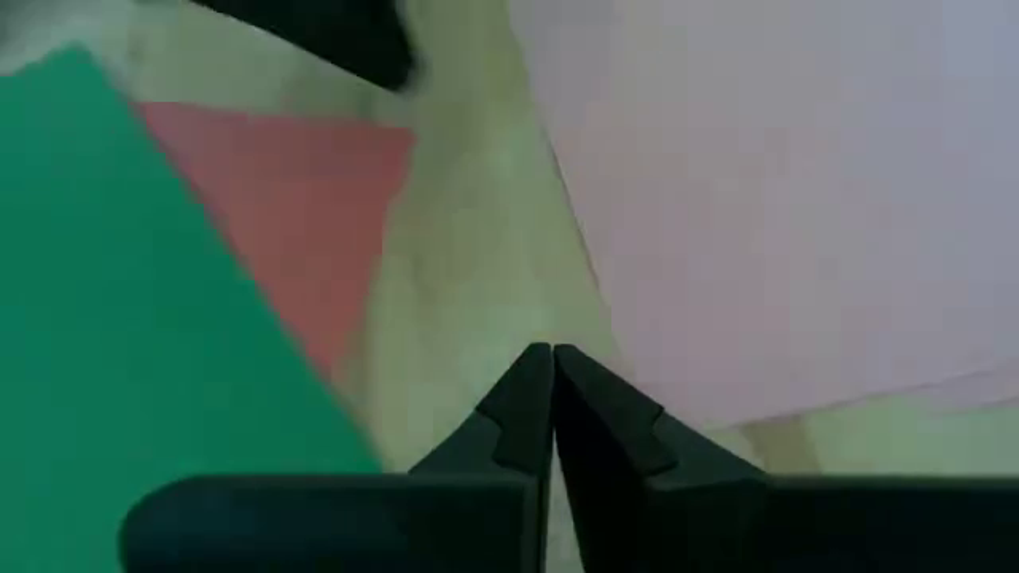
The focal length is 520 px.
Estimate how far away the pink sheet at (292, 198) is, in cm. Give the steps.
Real span: about 6.9 cm
Endpoints: (230, 241), (392, 129)
Span in pixels = sqrt((392 - 230)^2 + (241 - 129)^2) = 197 px
Distance = focal length * real span / span in pixels = 520 * 6.9 / 197 = 18.2 cm
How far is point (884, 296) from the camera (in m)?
0.155
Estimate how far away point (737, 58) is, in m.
0.210
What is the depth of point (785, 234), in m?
0.167
